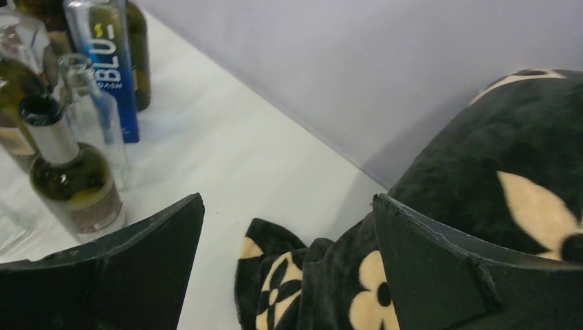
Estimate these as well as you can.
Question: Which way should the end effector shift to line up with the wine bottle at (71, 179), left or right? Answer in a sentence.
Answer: Measured against the claw, the wine bottle at (71, 179) lies left.

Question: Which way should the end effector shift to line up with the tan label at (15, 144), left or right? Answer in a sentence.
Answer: Measured against the claw, the tan label at (15, 144) lies left.

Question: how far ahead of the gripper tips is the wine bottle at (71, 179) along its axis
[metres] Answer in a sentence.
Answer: Projected onto the approach axis, the distance from the fingertips to the wine bottle at (71, 179) comes to 0.099 m.

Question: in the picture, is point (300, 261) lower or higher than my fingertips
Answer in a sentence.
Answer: In the picture, point (300, 261) appears lower than the fingertips.

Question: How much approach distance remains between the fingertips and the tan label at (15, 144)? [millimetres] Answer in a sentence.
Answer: Counting only the direction the gripper points, the tan label at (15, 144) is ahead of the jaw tips by 184 mm.

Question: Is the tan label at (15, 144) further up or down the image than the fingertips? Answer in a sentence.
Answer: In the image, the tan label at (15, 144) appears further up.

